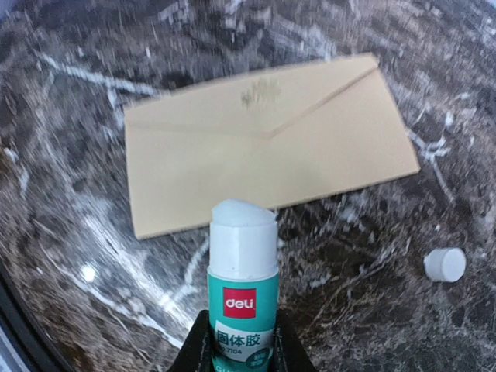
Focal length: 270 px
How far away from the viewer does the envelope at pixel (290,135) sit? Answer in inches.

7.4 inches

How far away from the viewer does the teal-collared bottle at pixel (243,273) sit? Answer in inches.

2.9 inches

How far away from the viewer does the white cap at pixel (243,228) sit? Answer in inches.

3.0 inches

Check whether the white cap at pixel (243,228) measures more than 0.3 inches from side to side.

Yes

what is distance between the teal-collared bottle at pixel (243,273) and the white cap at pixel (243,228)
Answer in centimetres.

1.3 centimetres

